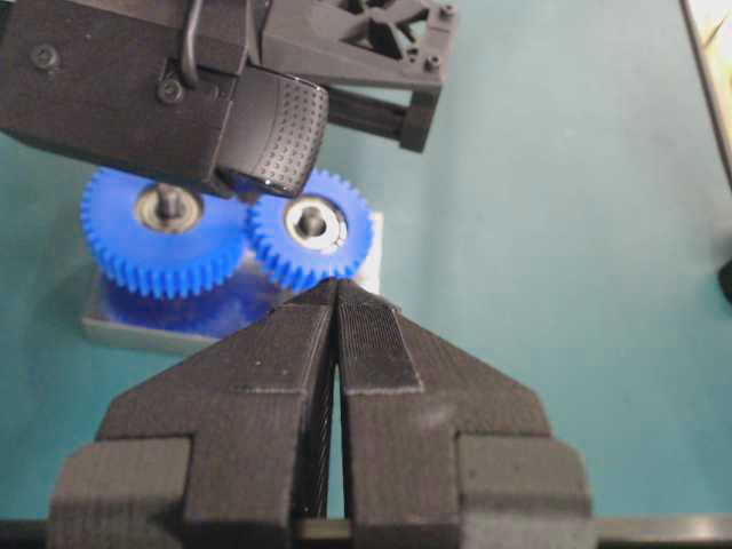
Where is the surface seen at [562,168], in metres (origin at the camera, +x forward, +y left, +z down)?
(0.522, -0.150, -0.073)

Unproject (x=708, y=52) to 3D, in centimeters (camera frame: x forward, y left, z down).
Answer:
(63.7, -31.3, -19.2)

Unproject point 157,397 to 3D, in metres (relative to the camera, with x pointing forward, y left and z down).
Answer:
(0.090, 0.024, 0.016)

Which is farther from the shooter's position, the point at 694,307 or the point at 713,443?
the point at 694,307

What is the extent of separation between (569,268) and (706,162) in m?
0.173

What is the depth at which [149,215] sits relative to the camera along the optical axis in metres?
0.363

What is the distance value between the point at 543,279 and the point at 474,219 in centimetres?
6.0

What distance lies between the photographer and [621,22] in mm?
633

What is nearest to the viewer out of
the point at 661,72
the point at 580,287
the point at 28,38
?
the point at 28,38

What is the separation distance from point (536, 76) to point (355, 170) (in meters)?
0.190

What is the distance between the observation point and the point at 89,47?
21.7 cm

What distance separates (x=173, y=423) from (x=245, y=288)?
315 millimetres

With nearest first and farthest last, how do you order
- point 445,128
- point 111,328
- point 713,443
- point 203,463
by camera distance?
point 203,463, point 111,328, point 713,443, point 445,128

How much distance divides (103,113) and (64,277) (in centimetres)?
20.9

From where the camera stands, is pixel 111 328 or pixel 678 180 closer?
pixel 111 328

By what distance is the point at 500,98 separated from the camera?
55.0 centimetres

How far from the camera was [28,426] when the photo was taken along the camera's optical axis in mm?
357

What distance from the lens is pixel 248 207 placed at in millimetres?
369

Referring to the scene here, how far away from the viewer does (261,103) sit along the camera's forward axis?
0.226 m

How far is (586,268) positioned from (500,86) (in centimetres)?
16.6

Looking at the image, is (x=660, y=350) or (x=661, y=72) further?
(x=661, y=72)

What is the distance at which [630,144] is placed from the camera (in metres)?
0.550

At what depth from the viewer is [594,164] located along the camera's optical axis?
53.1 centimetres
